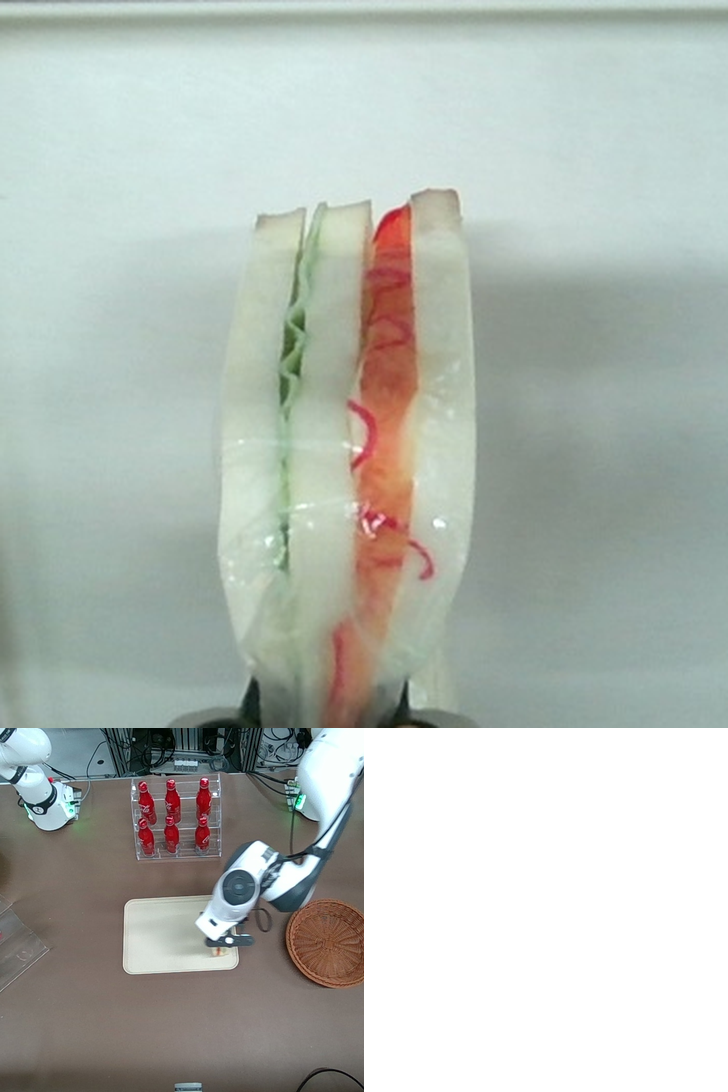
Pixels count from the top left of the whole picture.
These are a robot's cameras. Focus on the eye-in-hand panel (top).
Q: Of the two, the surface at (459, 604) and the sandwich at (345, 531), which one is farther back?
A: the surface at (459, 604)
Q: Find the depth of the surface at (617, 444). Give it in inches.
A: 10.0 in
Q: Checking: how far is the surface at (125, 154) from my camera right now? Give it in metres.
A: 0.235 m
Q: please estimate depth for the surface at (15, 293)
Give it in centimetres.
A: 24.5 cm
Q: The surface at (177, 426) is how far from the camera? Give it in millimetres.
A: 255 mm
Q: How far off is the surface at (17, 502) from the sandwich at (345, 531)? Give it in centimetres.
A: 17.1 cm
